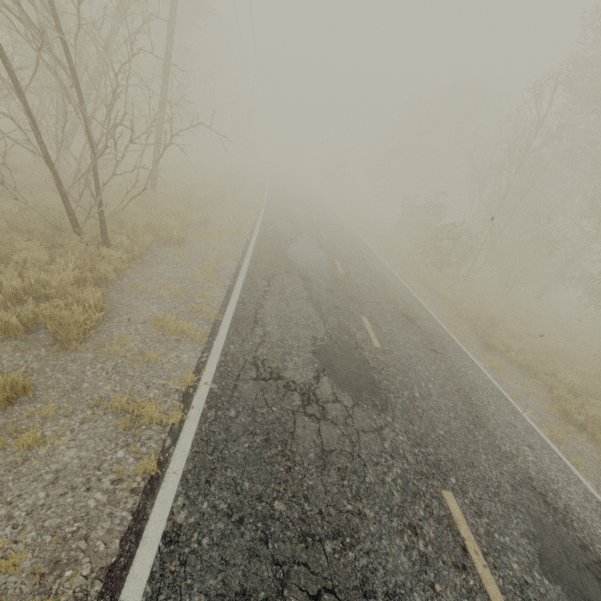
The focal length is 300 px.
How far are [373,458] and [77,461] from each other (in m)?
3.67

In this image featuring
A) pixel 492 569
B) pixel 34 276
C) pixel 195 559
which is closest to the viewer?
pixel 195 559

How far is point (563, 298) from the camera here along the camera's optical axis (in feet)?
96.3

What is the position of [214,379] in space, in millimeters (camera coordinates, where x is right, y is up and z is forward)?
(-1364, -1259, 4770)

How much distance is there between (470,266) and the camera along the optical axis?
18.4 metres

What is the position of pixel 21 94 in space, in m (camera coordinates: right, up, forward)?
(-4.65, 3.43, 5.00)

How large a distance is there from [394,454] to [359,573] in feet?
5.77

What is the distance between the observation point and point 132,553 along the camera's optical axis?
267 cm

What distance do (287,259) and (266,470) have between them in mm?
8256

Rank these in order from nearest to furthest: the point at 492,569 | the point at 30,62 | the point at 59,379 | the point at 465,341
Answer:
the point at 492,569
the point at 59,379
the point at 465,341
the point at 30,62

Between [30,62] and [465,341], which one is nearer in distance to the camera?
[465,341]

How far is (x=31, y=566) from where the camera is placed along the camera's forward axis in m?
2.49

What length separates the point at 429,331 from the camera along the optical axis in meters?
9.66

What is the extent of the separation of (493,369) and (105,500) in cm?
992

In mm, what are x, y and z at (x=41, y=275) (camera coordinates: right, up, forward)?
(-4560, 439, 5297)

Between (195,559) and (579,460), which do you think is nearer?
(195,559)

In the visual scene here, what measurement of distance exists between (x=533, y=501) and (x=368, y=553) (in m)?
3.27

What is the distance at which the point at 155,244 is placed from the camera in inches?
348

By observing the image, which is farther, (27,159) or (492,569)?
(27,159)

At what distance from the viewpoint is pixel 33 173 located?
10078 mm

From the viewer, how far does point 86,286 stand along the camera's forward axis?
5527 mm

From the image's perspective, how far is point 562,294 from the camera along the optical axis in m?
32.0

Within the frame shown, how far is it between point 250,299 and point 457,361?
597 centimetres
